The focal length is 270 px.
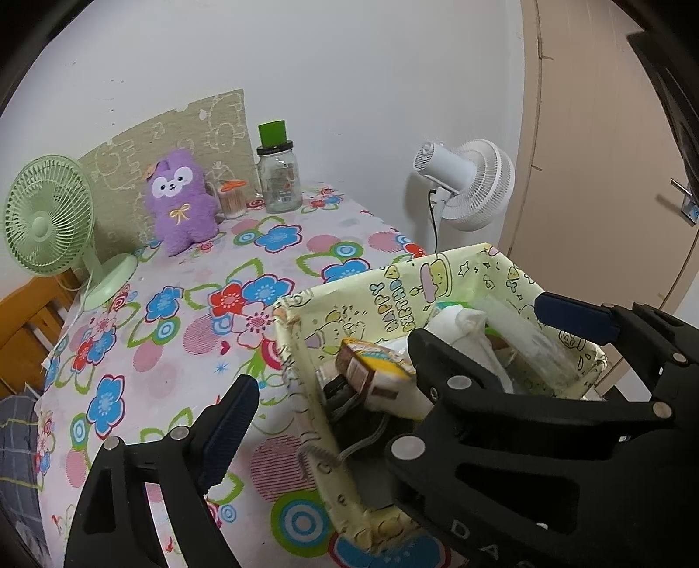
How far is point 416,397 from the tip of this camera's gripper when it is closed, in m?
0.041

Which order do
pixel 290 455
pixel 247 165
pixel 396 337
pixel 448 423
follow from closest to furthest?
pixel 448 423, pixel 290 455, pixel 396 337, pixel 247 165

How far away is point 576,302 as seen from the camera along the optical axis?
0.352 ft

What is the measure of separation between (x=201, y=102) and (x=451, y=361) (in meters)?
0.659

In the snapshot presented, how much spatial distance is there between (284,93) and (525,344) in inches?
26.18

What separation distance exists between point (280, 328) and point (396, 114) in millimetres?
743

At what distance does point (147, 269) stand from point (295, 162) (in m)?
0.369

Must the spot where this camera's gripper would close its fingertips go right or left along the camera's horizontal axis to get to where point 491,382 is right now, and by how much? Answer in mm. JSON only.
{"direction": "right", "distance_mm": 41}

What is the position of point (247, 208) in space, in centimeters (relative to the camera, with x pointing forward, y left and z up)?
(56.0, 24.4, 22.4)

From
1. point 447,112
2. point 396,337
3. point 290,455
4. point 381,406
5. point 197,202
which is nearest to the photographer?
point 381,406

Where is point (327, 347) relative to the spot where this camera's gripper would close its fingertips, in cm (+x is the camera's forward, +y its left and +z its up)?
(9.0, 2.1, 0.0)

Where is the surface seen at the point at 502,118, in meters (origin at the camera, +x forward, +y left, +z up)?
(0.758, -0.599, 0.750)

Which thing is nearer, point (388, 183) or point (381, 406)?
point (381, 406)

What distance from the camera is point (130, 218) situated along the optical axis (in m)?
0.451

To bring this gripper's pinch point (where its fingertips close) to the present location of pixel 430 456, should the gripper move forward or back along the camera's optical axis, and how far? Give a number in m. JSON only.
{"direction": "back", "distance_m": 0.079}

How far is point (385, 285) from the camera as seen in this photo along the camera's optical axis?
0.666 feet

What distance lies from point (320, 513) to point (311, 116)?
2.396 ft

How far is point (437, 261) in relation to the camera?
21.1 centimetres

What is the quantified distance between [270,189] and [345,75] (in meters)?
0.374

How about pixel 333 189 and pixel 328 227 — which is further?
pixel 333 189

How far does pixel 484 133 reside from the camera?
0.777m

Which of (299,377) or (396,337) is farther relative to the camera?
(396,337)

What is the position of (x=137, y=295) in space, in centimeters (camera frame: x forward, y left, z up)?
(36.4, 38.0, 1.8)

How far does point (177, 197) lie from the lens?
1.335 ft

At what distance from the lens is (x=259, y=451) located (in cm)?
19.7

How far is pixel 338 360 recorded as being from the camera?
19.0cm

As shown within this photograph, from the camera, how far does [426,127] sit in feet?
2.242
